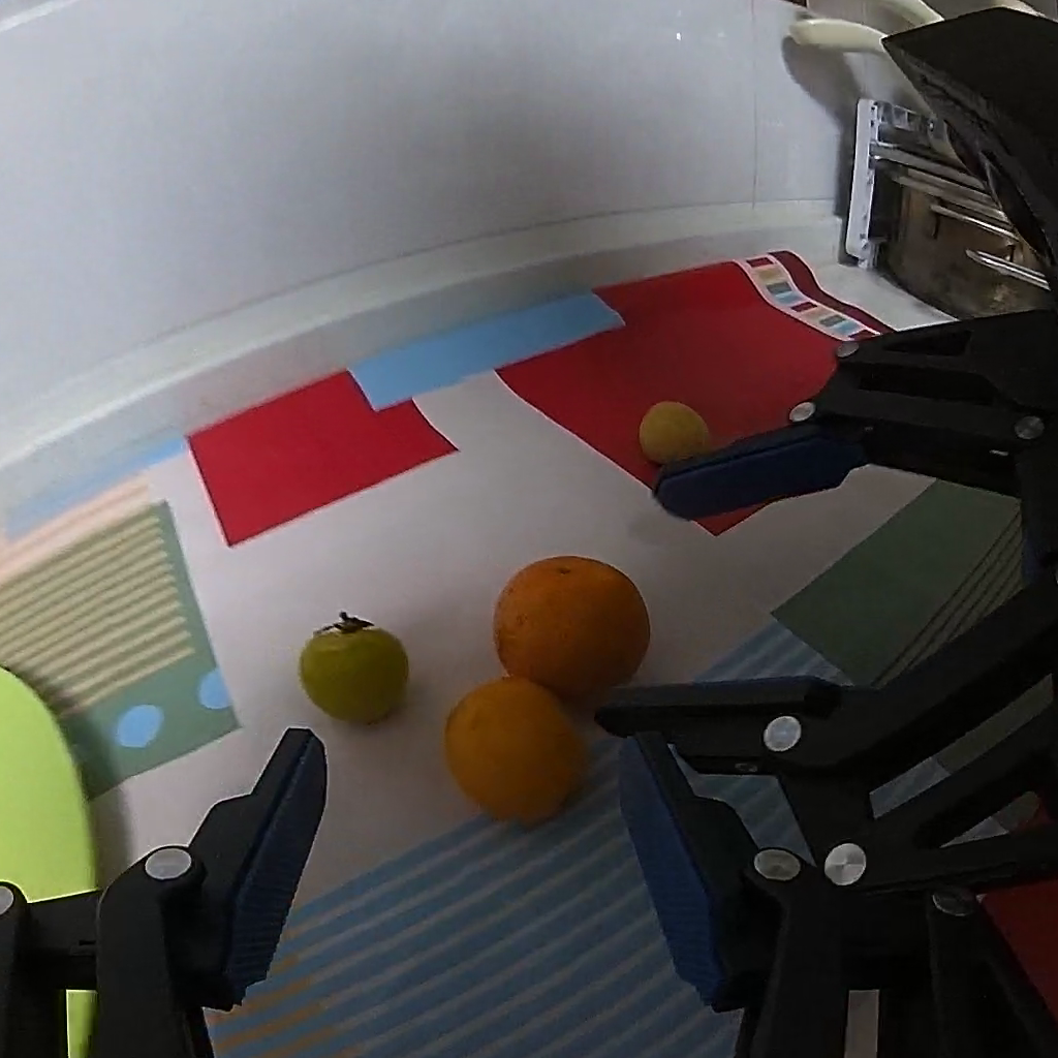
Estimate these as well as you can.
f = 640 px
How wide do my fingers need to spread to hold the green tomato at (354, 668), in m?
I'd put it at 0.030 m.
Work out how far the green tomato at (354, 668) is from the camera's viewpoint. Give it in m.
Roughly 0.165 m.
